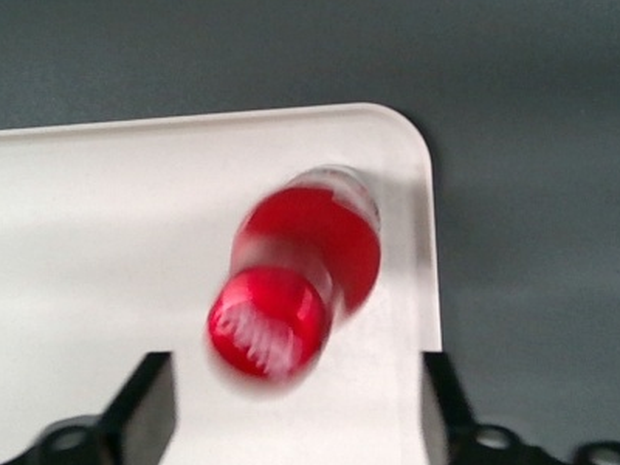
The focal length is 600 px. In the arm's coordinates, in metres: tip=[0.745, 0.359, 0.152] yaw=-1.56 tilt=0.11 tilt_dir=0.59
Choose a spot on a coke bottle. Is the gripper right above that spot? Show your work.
Coke bottle: pixel (296, 273)
Going straight down, the gripper lands at: (294, 361)
Gap right in the image ≈ -0.001 m
Gap up in the image ≈ 0.023 m
Image right, in the arm's axes = (cos(yaw), sin(yaw)) = (cos(-1.56), sin(-1.56)) = (0.011, -1.000)
Image up, in the arm's axes = (-sin(yaw), cos(yaw)) = (1.000, 0.011)
Move = gap right · image right + gap up · image up = -0.001 · (0.011, -1.000) + 0.023 · (1.000, 0.011) = (0.023, 0.001) m
Goal = tip + move = (0.745, 0.359) + (0.023, 0.001) = (0.768, 0.360) m
Distance to move = √(0.023² + 0.001²) = 0.023 m
Lined up (within 0.02 m)? 0.023 ≥ 0.02, so no
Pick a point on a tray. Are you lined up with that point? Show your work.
Tray: pixel (10, 250)
Going straight down, the gripper lands at: (294, 361)
Gap right in the image ≈ -0.175 m
Gap up in the image ≈ 0.007 m
Image right, in the arm's axes = (cos(yaw), sin(yaw)) = (cos(-1.56), sin(-1.56)) = (0.011, -1.000)
Image up, in the arm's axes = (-sin(yaw), cos(yaw)) = (1.000, 0.011)
Move = gap right · image right + gap up · image up = -0.175 · (0.011, -1.000) + 0.007 · (1.000, 0.011) = (0.005, 0.175) m
Goal = tip + move = (0.745, 0.359) + (0.005, 0.175) = (0.750, 0.534) m
Distance to move = √(0.005² + 0.175²) = 0.175 m
Lined up (within 0.02 m)? 0.175 ≥ 0.02, so no
